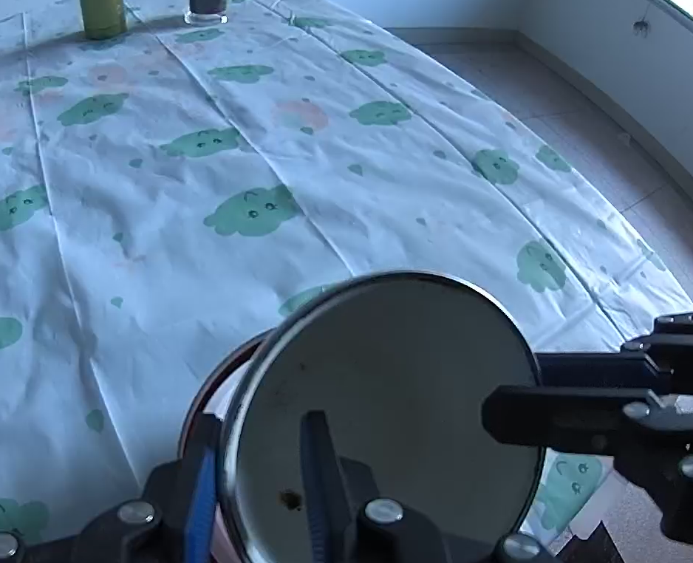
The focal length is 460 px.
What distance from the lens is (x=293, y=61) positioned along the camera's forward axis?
0.47 m

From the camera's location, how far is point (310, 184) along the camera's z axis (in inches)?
13.25

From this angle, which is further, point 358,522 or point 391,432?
point 391,432

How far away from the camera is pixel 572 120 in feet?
7.78

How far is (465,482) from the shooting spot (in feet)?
0.46

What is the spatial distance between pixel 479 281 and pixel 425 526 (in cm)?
25.6

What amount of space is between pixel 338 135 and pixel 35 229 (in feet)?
0.85

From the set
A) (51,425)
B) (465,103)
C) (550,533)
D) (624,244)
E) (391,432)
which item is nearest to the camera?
(391,432)

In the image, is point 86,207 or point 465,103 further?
point 465,103

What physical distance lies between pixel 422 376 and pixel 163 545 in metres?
0.10

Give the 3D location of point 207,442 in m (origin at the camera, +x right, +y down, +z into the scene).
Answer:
(-0.032, 0.038, 0.098)

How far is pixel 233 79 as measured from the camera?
16.61 inches

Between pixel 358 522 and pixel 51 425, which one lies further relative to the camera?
pixel 51 425

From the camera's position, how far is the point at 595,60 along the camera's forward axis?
250.4cm

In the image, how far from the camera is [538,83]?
8.565 feet

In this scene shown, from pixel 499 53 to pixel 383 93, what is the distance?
2.92 meters

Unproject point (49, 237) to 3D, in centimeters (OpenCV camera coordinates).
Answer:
(-20.3, -3.4, 26.3)

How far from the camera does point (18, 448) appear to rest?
0.18 metres

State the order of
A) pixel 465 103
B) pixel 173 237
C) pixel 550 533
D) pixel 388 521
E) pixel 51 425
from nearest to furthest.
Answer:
pixel 388 521 → pixel 51 425 → pixel 550 533 → pixel 173 237 → pixel 465 103

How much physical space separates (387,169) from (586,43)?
311.7 centimetres

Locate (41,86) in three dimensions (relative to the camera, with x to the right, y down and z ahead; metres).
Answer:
(-0.321, -0.225, 0.379)

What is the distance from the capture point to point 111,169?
31.4 centimetres

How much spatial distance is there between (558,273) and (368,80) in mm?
286
